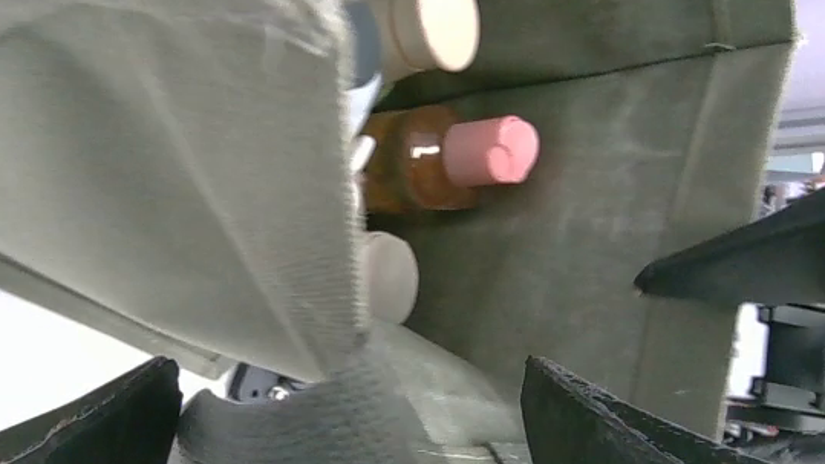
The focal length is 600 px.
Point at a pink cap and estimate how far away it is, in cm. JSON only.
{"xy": [492, 150], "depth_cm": 27.3}
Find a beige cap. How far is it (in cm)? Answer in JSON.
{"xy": [427, 13], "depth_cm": 25.3}
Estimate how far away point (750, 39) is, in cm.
26.1
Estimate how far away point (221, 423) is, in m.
0.118
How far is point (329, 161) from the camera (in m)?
0.091
